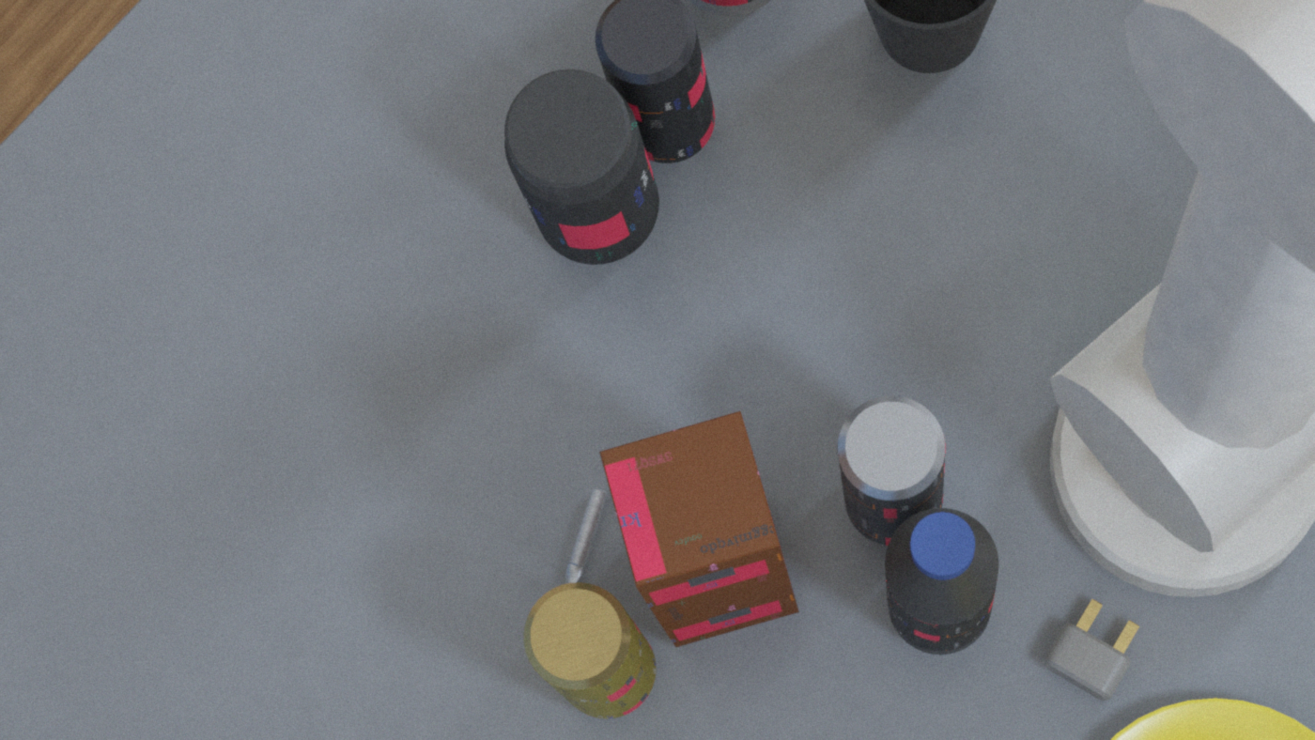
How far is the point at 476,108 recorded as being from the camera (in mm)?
1457

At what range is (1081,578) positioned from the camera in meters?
1.356

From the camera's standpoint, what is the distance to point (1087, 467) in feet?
4.380

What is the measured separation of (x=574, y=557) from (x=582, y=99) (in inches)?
9.90

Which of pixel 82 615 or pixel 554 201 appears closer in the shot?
pixel 554 201

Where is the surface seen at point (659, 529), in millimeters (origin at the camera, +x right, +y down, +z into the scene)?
(1, 74, 1180)

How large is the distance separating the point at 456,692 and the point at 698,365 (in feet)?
0.732

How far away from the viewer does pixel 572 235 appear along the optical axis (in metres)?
1.369

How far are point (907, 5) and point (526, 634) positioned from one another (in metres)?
0.442

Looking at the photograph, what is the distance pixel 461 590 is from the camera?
1.388 m

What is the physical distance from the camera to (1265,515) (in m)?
1.319

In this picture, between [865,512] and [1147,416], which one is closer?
[1147,416]

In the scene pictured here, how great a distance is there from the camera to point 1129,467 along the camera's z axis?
118.7 centimetres

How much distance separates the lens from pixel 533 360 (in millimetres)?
1416

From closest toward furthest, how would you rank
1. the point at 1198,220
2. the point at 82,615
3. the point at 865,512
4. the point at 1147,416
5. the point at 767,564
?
the point at 1198,220 < the point at 1147,416 < the point at 767,564 < the point at 865,512 < the point at 82,615

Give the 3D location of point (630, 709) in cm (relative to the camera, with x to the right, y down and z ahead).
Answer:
(-1.4, 18.1, 134.9)

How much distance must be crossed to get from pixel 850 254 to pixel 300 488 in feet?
1.094
